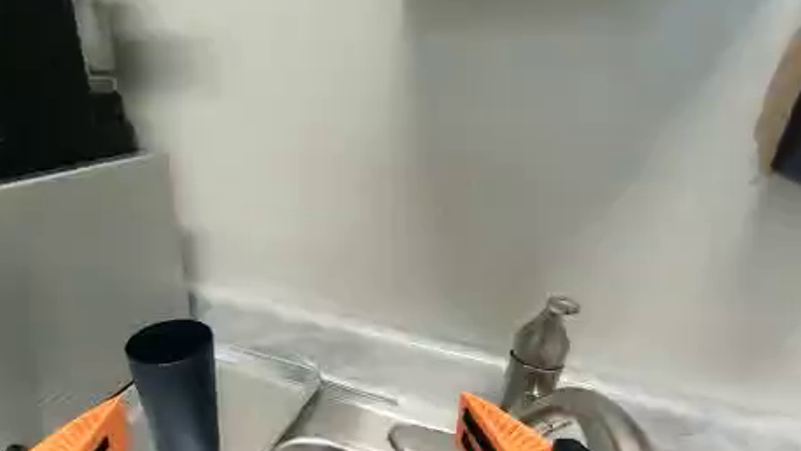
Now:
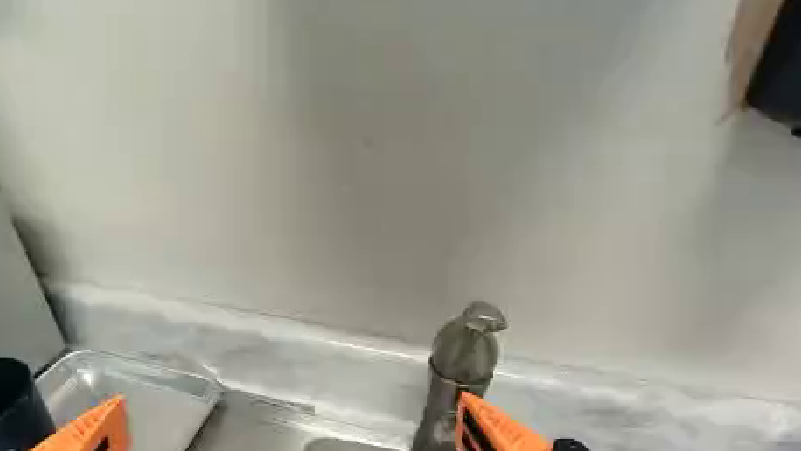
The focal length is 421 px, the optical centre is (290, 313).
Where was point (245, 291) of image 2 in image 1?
[349, 298]
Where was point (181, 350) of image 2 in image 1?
[290, 344]
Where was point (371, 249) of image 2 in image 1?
[462, 268]
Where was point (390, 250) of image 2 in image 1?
[479, 271]
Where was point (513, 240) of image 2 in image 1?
[583, 267]
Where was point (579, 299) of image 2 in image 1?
[639, 320]
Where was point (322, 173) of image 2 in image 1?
[429, 207]
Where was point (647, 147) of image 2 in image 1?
[695, 199]
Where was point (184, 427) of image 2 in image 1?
[287, 409]
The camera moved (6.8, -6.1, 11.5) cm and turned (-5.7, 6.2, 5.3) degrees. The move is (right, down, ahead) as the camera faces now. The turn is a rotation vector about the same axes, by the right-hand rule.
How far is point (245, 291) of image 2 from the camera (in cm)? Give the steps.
Same point in image 1: (349, 298)
Lens distortion: small
Without the rotation = (349, 298) rotated by (5.7, -6.2, -5.3) degrees = (300, 253)
Disparity in x = 300 - 245 = 55 px
Pixels from centre = 300 - 290 = 10 px
Depth = (focal length × move right - pixels from centre × move ahead) / disparity = (421 × 6.8 - 10 × 11.5) / 55 = (2862.8 - 115) / 55 = 2747.8 / 55 = 50.0 cm
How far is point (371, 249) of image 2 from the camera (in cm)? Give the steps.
Same point in image 1: (462, 268)
Lens distortion: small
Without the rotation = (462, 268) rotated by (5.7, -6.2, -5.3) degrees = (407, 214)
Disparity in x = 407 - 371 = 36 px
Pixels from centre = 407 - 290 = 117 px
Depth = (focal length × move right - pixels from centre × move ahead) / disparity = (421 × 6.8 - 117 × 11.5) / 36 = (2862.8 - 1345.5) / 36 = 1517.3 / 36 = 42.1 cm
